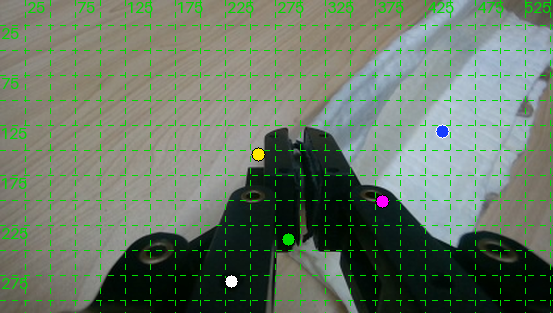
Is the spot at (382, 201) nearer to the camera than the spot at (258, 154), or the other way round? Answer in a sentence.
Between the spot at (258, 154) and the spot at (382, 201), the one closer to the camera is the spot at (382, 201).
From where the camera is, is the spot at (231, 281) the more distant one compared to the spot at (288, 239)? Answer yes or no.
no
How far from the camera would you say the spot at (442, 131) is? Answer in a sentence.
The spot at (442, 131) sits 19.4 centimeters from the camera.
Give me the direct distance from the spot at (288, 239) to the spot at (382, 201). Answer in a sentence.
Taking depth into account, the spot at (288, 239) and the spot at (382, 201) are 2.9 centimeters apart.
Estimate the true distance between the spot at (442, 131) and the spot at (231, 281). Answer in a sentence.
The distance separating the spot at (442, 131) and the spot at (231, 281) is roughly 19.2 centimeters.
